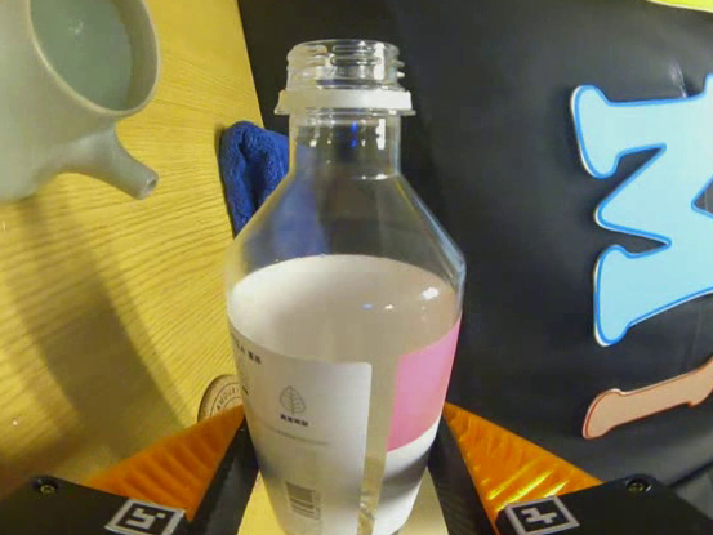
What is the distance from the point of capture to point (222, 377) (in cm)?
27.2

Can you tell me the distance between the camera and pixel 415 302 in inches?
3.04

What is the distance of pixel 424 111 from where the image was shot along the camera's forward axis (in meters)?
0.380

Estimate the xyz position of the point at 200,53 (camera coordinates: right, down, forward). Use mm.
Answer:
(-149, -229, 318)

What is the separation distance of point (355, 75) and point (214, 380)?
0.251 m

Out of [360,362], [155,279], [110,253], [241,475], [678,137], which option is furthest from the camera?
[678,137]

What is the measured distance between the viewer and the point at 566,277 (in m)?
0.432

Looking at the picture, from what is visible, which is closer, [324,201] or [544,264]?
[324,201]

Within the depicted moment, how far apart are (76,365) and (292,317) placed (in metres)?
0.141

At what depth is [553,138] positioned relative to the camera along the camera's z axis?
0.378 metres

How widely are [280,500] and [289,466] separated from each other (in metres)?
0.031

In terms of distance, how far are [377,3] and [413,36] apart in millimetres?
59

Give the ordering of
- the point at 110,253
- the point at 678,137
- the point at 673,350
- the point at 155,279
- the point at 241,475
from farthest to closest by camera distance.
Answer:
the point at 673,350 > the point at 678,137 > the point at 155,279 > the point at 110,253 > the point at 241,475

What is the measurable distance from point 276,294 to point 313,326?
0.033 ft

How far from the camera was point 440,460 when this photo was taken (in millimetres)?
109

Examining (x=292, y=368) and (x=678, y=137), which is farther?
(x=678, y=137)

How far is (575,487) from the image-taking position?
0.076 meters

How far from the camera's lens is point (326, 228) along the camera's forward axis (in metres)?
0.080

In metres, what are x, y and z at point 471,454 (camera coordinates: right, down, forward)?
(0.032, 0.060, 0.099)

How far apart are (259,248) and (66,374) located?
0.442 ft

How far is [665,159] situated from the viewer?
1.237 feet

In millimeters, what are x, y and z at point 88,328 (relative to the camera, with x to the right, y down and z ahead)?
(-126, 36, 161)

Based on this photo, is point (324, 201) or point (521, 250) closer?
point (324, 201)
